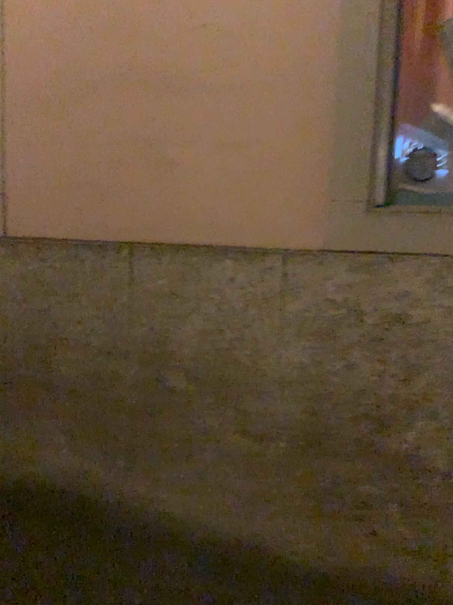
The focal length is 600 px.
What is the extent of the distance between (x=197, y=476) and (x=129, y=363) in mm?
519

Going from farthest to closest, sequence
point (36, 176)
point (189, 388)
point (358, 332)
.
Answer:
point (36, 176), point (189, 388), point (358, 332)

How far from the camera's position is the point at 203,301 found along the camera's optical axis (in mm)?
2307

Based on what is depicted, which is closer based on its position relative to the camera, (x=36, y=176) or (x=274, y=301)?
(x=274, y=301)

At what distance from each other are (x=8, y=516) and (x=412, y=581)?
1.61 meters

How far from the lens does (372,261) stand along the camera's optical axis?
6.97 feet

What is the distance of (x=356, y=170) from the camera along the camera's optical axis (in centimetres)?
214

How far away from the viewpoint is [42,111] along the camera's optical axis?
2474 millimetres

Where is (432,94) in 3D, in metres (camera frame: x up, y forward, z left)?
(0.77, 2.22, -0.77)

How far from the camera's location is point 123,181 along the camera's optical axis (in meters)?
2.39

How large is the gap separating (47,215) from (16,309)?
415mm

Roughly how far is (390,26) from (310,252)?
0.90m

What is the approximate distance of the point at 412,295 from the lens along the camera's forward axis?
209 cm

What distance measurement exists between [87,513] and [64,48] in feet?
6.19

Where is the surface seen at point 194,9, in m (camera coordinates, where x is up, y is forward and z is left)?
(1.09, 2.24, 0.12)

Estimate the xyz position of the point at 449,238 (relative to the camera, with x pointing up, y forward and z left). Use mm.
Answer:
(218, 2043, -762)

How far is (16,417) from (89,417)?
355mm

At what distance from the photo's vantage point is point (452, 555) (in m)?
2.10

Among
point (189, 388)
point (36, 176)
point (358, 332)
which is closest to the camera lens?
point (358, 332)

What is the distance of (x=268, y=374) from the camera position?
2.25 meters

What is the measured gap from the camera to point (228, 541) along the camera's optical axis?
234 cm

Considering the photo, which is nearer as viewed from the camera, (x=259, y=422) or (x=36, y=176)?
(x=259, y=422)
